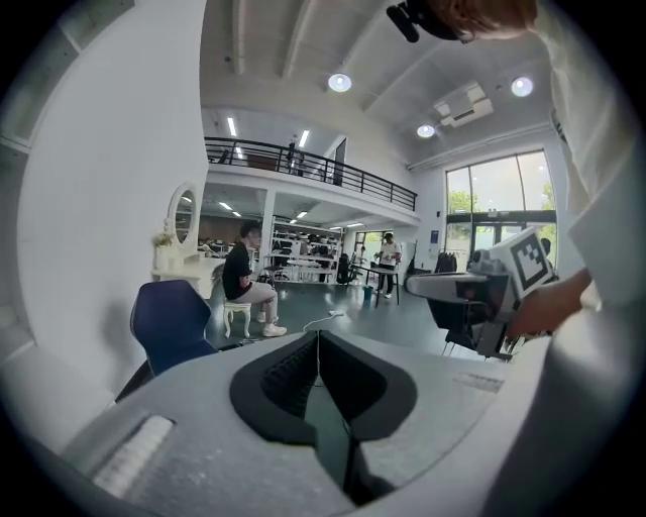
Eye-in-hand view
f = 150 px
How far away does the spot at <233, 329> sit from the point where this was shot in m? Leave out the unit.
Answer:
1.54
the depth at the spot at <346, 208> in m? Leave out the unit.
Answer:
4.81
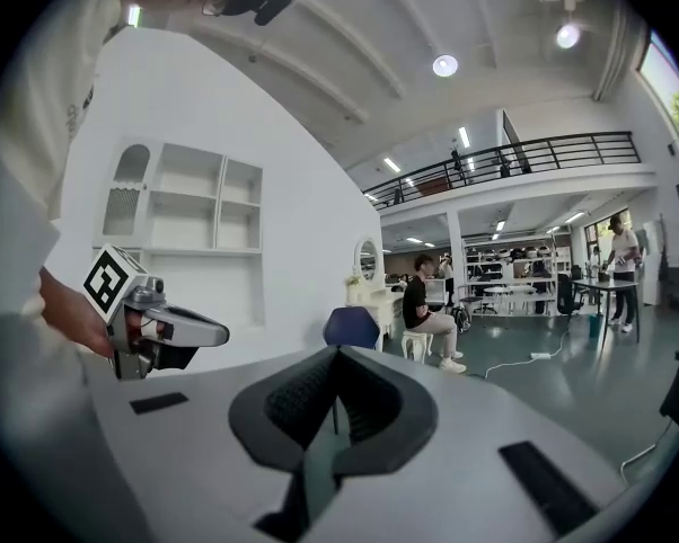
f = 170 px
How far away does the spot at <303, 214> sit from the point where this was shot in m? Leave out the unit.
Answer:
1.60
the depth at the spot at <287, 302> in m? Leave out the unit.
Answer:
1.44
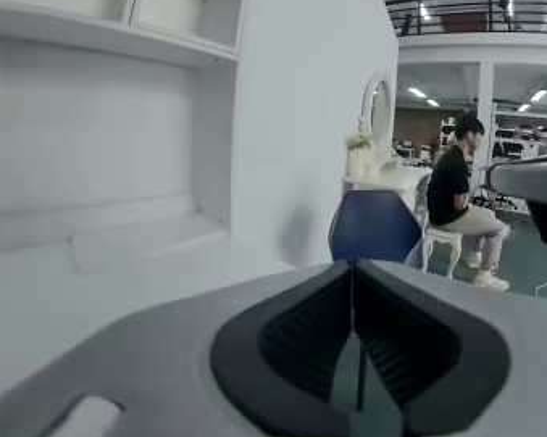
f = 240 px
How far away does the spot at <497, 68> sit from the point where this was shot in m? Leave out the unit.
Answer:
2.29
the depth at the spot at <363, 23> in m? Leave out the unit.
Answer:
1.28
